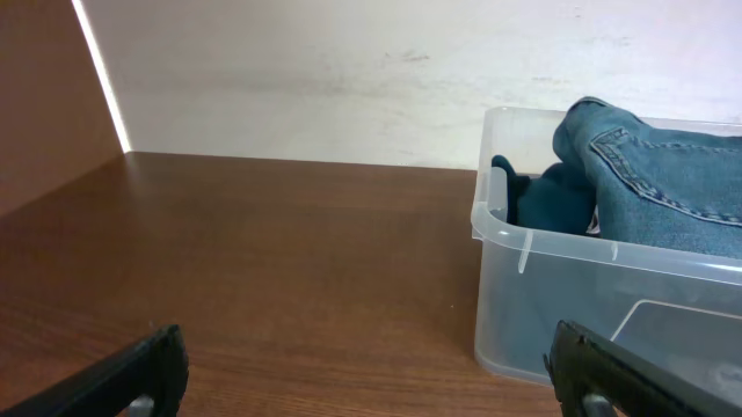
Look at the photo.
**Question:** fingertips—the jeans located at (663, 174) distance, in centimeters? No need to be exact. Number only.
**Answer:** 28

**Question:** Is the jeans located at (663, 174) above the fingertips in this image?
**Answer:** yes

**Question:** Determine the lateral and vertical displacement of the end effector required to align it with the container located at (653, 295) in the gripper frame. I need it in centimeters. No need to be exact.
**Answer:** right by 15, then down by 6

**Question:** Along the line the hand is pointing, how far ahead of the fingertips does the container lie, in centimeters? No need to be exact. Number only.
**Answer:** 9

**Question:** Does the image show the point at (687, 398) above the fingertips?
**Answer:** no

